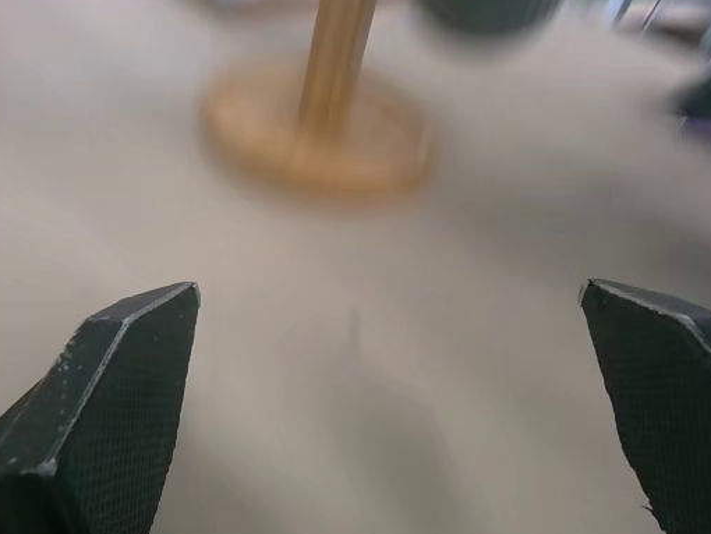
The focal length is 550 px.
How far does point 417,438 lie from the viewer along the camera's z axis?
155mm

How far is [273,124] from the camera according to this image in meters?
0.267

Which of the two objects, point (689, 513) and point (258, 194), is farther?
point (258, 194)

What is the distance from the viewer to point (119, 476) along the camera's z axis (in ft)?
0.215

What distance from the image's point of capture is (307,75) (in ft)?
0.855

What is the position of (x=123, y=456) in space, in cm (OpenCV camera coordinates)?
(-2.9, 2.4, 6.7)

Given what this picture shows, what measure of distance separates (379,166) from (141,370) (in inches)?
8.05

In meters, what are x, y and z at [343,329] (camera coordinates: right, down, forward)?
(-0.004, 0.021, 0.185)

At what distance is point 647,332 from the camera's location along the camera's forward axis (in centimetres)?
8.2

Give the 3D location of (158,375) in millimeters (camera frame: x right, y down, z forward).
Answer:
(-29, 16, 79)

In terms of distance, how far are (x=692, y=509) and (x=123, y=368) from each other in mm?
74

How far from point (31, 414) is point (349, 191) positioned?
7.82 inches

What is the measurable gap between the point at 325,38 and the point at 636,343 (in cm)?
20.2

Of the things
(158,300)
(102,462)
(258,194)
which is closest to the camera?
(102,462)

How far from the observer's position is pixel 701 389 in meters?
0.069

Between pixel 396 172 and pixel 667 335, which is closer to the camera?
pixel 667 335

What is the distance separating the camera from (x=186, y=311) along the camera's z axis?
94mm

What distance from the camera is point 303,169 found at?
0.806 ft

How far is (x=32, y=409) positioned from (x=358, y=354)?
12.4 centimetres

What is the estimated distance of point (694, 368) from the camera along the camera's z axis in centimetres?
7.0

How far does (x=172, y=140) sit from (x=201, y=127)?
0.064 ft

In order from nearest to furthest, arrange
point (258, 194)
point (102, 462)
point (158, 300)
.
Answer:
1. point (102, 462)
2. point (158, 300)
3. point (258, 194)

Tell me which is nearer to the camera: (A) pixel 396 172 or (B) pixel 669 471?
(B) pixel 669 471
